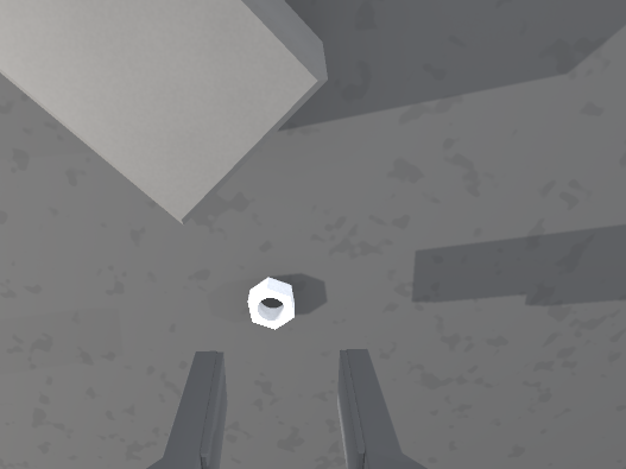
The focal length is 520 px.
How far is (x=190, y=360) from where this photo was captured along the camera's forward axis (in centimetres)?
21.4

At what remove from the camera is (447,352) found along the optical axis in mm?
211

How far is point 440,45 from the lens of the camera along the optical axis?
16.0cm

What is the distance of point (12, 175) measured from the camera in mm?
177

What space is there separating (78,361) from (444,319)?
0.500ft

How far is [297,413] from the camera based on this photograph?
22.7 cm

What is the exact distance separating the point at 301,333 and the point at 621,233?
12.3 cm

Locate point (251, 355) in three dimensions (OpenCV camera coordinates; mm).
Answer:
(-26, 50, 212)

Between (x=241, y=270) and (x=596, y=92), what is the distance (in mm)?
132

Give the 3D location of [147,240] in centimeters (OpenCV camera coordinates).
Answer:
(-6.1, 0.2, 18.9)

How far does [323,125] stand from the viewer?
0.170m

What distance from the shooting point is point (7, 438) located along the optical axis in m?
0.234

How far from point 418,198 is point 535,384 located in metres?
0.101

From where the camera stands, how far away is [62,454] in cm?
23.9
